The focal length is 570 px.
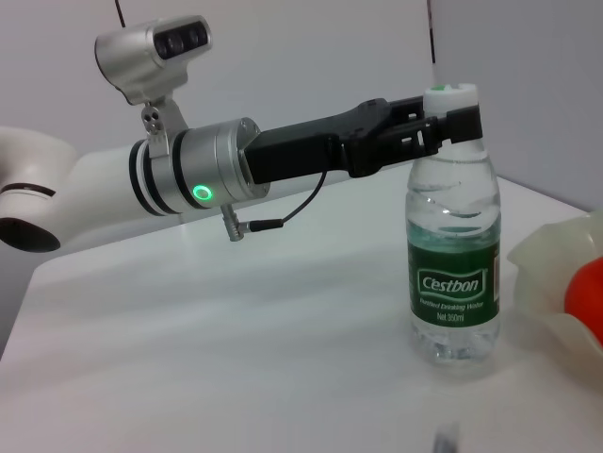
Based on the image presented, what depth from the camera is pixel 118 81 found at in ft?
1.25

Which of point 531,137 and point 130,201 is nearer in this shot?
point 130,201

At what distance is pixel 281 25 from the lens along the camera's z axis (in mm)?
748

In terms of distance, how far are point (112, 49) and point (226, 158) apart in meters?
0.10

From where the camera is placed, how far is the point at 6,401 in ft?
1.51

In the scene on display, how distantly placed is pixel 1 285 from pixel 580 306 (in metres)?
0.71

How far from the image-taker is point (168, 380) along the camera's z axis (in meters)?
0.45

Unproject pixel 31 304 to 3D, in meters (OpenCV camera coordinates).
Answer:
(-0.299, 0.083, 0.624)

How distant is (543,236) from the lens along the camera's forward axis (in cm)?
44.9

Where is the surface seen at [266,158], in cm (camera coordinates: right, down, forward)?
(-2.8, -4.7, 38.8)

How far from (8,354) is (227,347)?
216 millimetres

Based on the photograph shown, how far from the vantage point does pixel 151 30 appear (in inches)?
14.54

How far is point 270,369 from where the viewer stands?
1.433ft

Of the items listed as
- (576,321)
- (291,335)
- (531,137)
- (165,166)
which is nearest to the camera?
(576,321)

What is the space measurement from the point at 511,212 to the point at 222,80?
40.0 centimetres

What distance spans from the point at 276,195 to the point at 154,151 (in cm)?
42.7

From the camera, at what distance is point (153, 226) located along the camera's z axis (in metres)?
0.80

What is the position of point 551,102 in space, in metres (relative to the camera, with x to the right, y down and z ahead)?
(0.257, -0.132, 0.608)

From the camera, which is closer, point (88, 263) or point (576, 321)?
point (576, 321)

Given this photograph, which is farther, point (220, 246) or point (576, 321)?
point (220, 246)

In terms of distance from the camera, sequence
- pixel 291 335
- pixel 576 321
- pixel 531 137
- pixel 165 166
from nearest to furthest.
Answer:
pixel 576 321, pixel 165 166, pixel 291 335, pixel 531 137

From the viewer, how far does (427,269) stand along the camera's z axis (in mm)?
381

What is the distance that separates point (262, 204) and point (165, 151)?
0.39 meters
